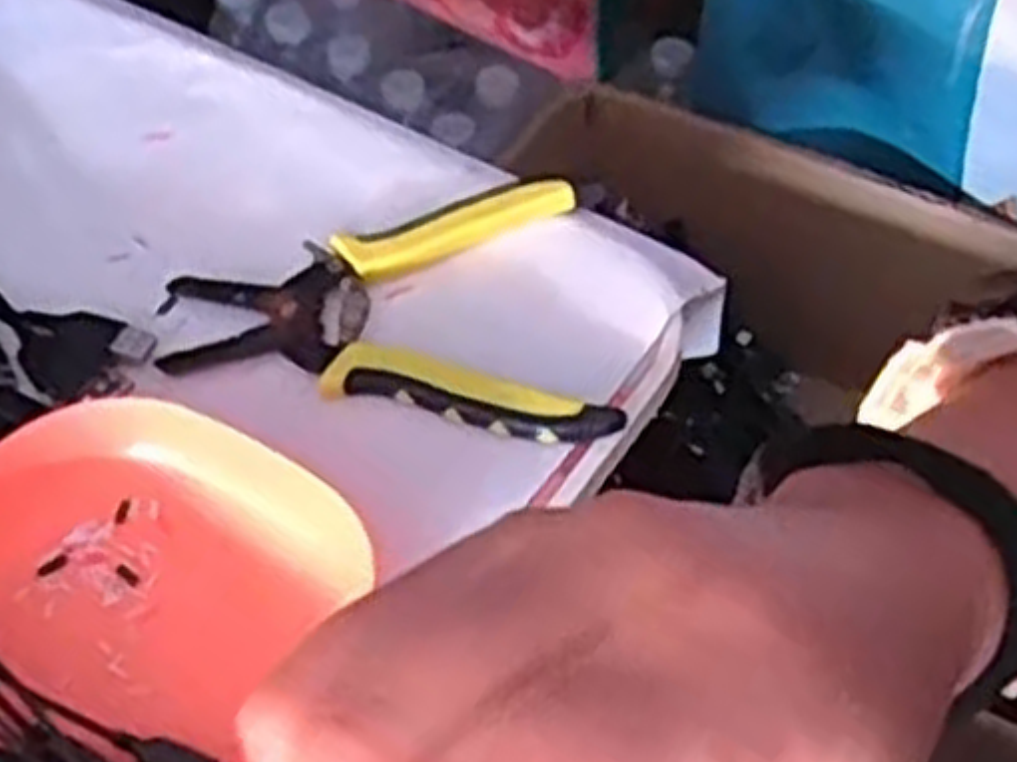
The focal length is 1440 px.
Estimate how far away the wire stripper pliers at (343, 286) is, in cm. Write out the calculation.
Opposite edges: (166, 289), (581, 204)
Actual span across the line of sight ≈ 15.4 cm
Span in the image = √((581 − 166)² + (289 − 204)²) = 424 px
Distance from the camera = focal length × actual span ÷ span in the image = 1440 × 15.4 ÷ 424 = 52.3 cm
